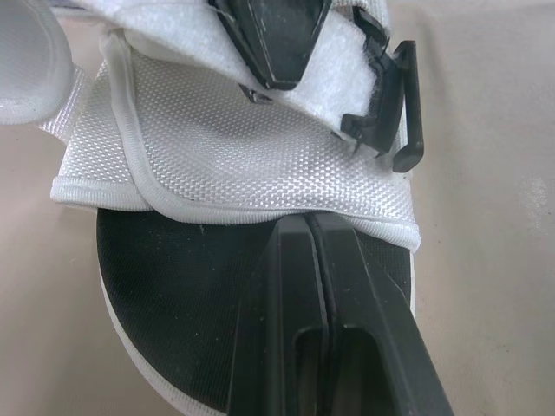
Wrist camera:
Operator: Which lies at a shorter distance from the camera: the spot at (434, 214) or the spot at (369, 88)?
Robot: spot at (369, 88)
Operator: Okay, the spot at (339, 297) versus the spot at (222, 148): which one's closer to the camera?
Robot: spot at (339, 297)
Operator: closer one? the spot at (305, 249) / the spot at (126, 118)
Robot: spot at (305, 249)
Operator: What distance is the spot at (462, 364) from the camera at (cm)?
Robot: 9.2
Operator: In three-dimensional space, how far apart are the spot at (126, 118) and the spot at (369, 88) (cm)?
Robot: 7.5
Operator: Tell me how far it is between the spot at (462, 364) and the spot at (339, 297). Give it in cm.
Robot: 5.9
